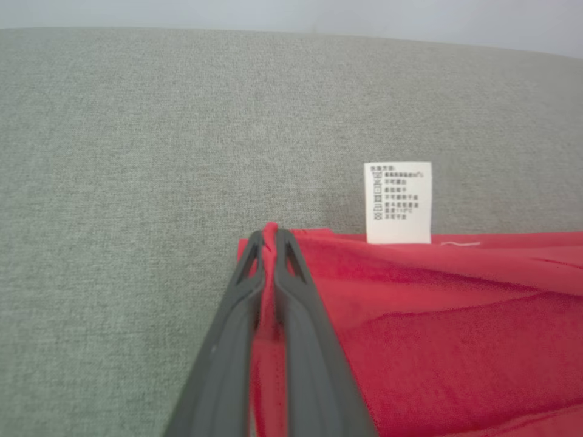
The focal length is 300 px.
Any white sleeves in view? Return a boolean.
false
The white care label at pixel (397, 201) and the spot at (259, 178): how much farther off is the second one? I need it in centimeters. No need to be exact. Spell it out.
three centimetres
